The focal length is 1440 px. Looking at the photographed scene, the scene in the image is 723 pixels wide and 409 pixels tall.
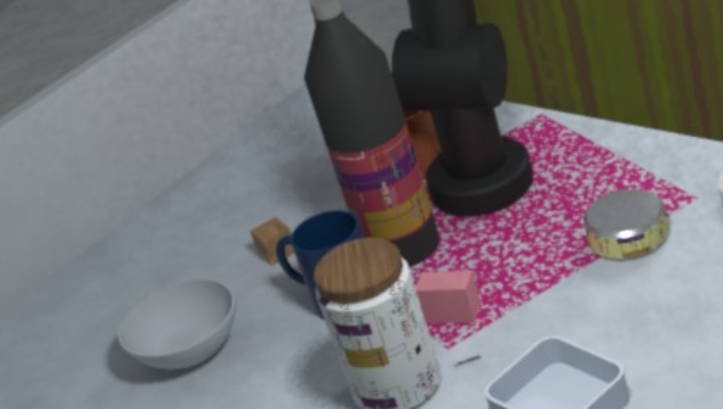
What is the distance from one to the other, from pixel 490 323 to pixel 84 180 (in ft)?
1.913

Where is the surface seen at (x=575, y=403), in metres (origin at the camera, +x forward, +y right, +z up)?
(1.311, 0.196, -0.183)

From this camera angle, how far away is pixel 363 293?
4.246 ft

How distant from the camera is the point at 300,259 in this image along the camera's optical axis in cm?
149.1

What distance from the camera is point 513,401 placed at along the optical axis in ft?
4.387

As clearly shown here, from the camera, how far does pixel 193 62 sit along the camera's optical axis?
6.081ft

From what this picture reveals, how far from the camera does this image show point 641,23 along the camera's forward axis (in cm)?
187.1

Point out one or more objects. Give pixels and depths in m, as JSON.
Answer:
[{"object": "cube", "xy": [268, 239], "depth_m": 1.628}, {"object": "can", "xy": [625, 223], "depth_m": 1.464}]

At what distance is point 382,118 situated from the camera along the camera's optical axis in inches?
58.07

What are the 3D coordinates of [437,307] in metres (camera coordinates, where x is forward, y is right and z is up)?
(1.457, 0.077, -0.104)

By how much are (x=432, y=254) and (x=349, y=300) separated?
0.958ft

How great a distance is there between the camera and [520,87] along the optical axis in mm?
2098

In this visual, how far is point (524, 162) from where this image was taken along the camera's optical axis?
63.65 inches
